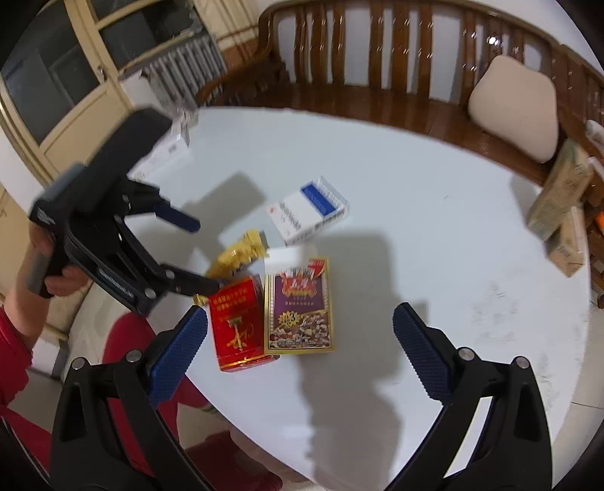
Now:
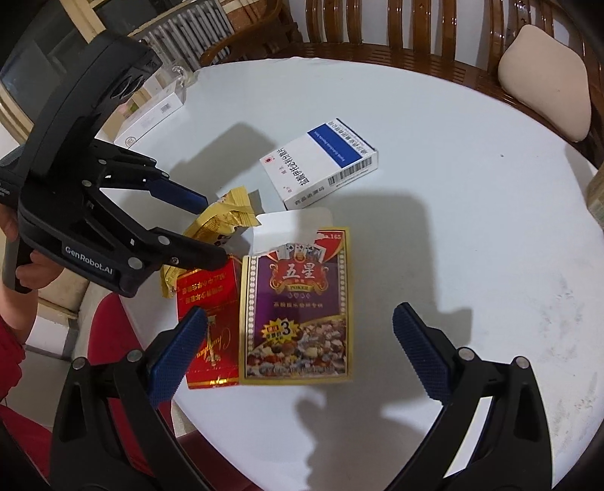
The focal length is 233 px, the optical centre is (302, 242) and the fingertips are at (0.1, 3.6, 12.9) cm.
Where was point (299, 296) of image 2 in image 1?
[299, 298]
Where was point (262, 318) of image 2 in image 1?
[278, 311]
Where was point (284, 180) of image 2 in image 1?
[285, 226]
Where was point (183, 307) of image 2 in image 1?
[214, 313]
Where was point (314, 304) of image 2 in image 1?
[308, 303]
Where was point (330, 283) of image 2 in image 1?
[318, 290]
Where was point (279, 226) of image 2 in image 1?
[282, 257]
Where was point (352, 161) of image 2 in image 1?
[331, 211]
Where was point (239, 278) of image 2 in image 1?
[262, 289]
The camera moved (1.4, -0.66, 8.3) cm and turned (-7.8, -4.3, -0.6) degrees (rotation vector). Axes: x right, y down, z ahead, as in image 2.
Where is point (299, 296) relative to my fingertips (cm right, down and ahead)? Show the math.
In image 1: (299, 298)
Lens distortion: small
Corrected for the turn = (299, 298) rotated by (7.8, 4.3, 0.6) degrees = (316, 265)
Shift in y = 265 − 296 = -31 px
Pixels from centre = 265 − 242 = 23 px
Depth = (focal length × move down − pixels from centre × move ahead) ÷ shift = (233 × (-0.66) − 23 × 8.3) ÷ (-31) = (-153.78 − 190.9) ÷ (-31) = -344.68 ÷ (-31) = 11.1 cm
Right of the camera = (x − centre x) × depth ÷ focal length = (299 − 302) × 11.1 ÷ 233 = -0.1 cm
Down from the camera = (y − centre y) × depth ÷ focal length = (296 − 242) × 11.1 ÷ 233 = 2.6 cm
Offset = (right, down, depth) − fingertips = (-0.1, 2.6, 11.1) − (0.1, 3.6, 12.9) = (-0.2, -1.0, -1.8) cm
If I closed now, would that point be between the fingertips? maybe
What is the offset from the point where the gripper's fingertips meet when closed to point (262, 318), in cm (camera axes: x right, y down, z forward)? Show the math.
In image 1: (278, 311)
Lens distortion: small
Corrected for the turn = (278, 311) rotated by (7.8, 4.3, 0.6) degrees = (296, 277)
Shift in y = 277 − 318 = -41 px
Pixels from centre = 277 − 242 = 35 px
Depth = (focal length × move down − pixels from centre × move ahead) ÷ shift = (233 × (-0.66) − 35 × 8.3) ÷ (-41) = (-153.78 − 290.5) ÷ (-41) = -444.28 ÷ (-41) = 10.8 cm
Right of the camera ≈ -2.0 cm
Down from the camera ≈ 3.7 cm
Offset = (right, down, depth) − fingertips = (-2.0, 3.7, 10.8) − (0.1, 3.6, 12.9) = (-2.1, 0.1, -2.1) cm
If I closed now, would that point be between the fingertips? maybe
